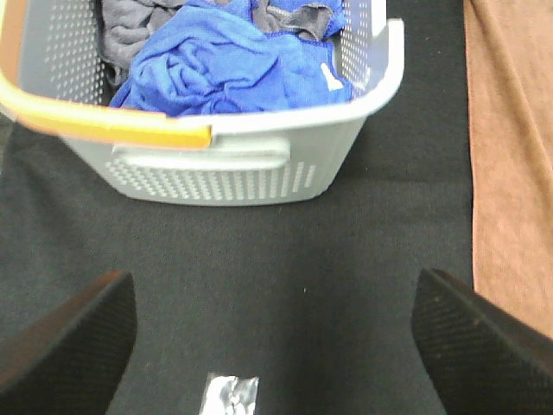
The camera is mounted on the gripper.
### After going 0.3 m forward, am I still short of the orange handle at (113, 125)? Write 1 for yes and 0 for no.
0

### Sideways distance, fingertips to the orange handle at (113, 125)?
Left: 93 mm.

